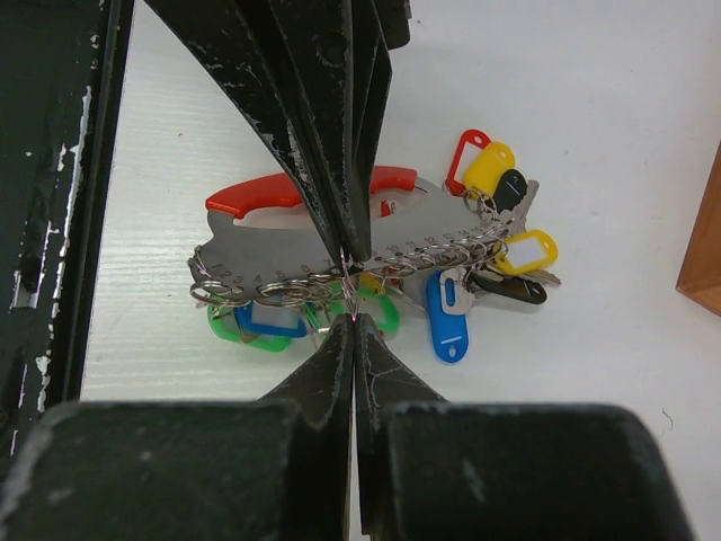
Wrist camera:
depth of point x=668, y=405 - 239 mm
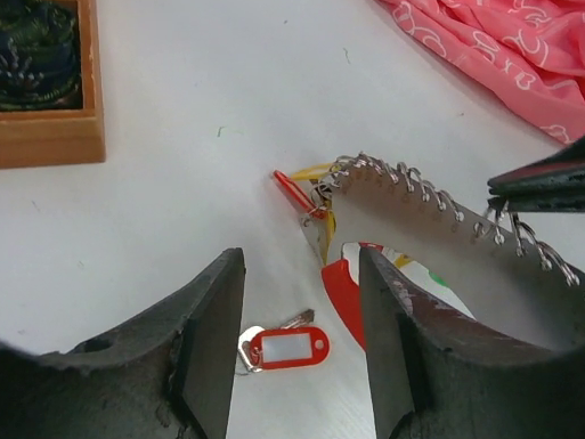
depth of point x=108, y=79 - 301 mm
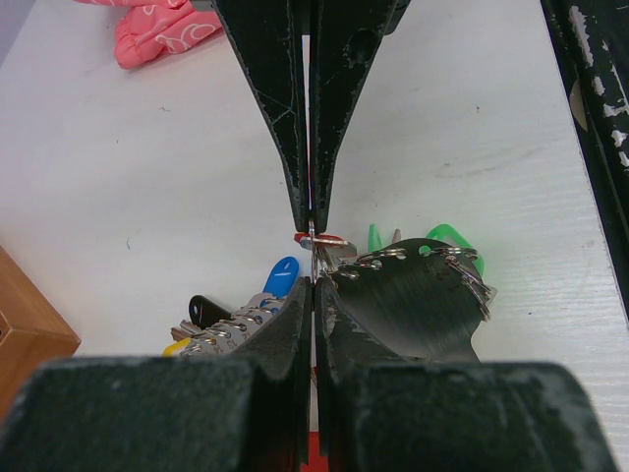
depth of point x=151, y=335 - 251 mm
